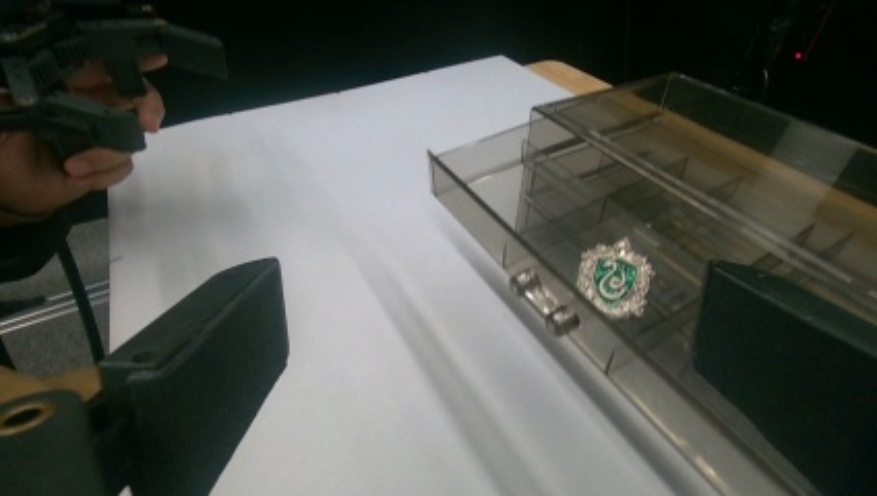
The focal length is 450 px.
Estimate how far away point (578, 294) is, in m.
0.178
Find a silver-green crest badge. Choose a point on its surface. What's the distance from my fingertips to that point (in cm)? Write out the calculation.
Where the fingertips would meet: at (473, 274), depth ≈ 11.2 cm
Silver-green crest badge: at (617, 273), depth ≈ 20.9 cm
Forward = object depth − fingertip depth = 20.9 − 11.2 = 9.7 cm
Right of the fingertips ≈ 7.5 cm
Down from the fingertips ≈ 0.6 cm
Straight-line distance = √(forward² + right² + down²) = √(9.7² + 7.5² + 0.6²) = 12.3 cm
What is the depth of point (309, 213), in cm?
37.4
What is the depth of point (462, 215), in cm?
25.0
